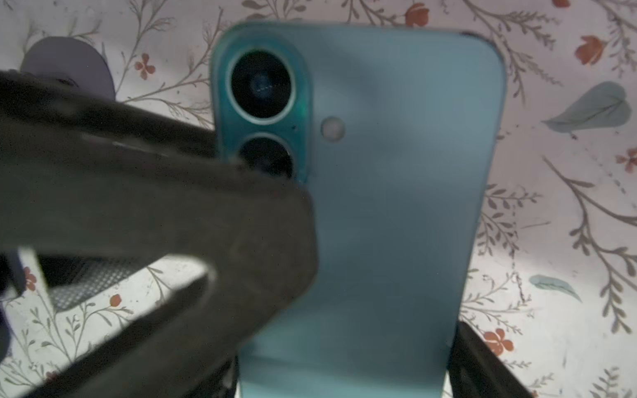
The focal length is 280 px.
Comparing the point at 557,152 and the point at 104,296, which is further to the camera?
the point at 104,296

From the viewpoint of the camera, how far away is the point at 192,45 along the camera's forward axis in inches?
6.47

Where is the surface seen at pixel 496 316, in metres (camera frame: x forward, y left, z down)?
(0.139, -0.092, 0.057)

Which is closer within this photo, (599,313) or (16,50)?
(599,313)

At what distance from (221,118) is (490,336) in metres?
0.160

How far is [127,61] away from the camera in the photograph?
0.588 feet

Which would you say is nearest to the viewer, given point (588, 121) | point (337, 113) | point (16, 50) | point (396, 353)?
point (337, 113)

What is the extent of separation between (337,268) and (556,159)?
0.390 ft

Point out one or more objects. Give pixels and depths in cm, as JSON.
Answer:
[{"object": "teal phone", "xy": [379, 196], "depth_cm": 7.1}]

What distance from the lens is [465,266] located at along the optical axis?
0.254 ft

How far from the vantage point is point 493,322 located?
0.458 ft

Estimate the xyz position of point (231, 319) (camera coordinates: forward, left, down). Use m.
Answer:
(0.040, 0.012, 0.015)

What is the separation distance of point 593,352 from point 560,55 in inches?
5.29

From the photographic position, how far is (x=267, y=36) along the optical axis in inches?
2.41

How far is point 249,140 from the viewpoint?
0.069 meters

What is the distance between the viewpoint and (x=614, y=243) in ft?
0.385

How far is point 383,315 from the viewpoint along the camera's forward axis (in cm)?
8.3

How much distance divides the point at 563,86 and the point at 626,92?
2.5 cm
